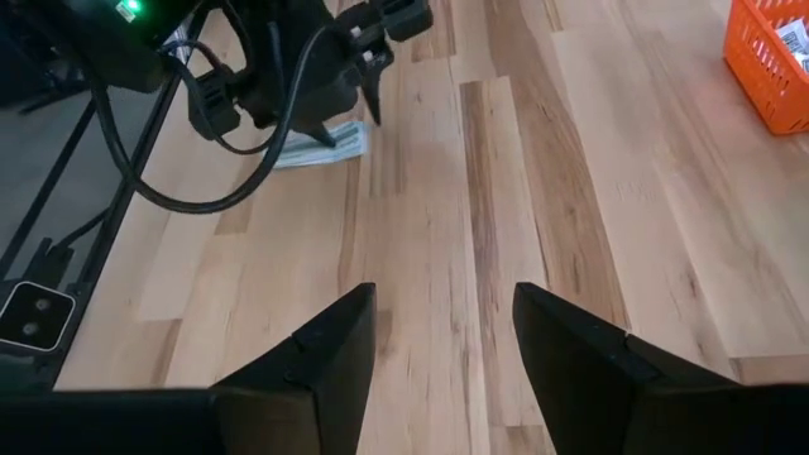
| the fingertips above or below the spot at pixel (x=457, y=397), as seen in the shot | Above |
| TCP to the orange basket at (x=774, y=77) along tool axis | 0.18 meters |
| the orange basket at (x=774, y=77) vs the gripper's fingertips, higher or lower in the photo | Higher |
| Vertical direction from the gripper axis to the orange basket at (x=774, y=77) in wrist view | Up |
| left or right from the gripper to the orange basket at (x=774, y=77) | Right |
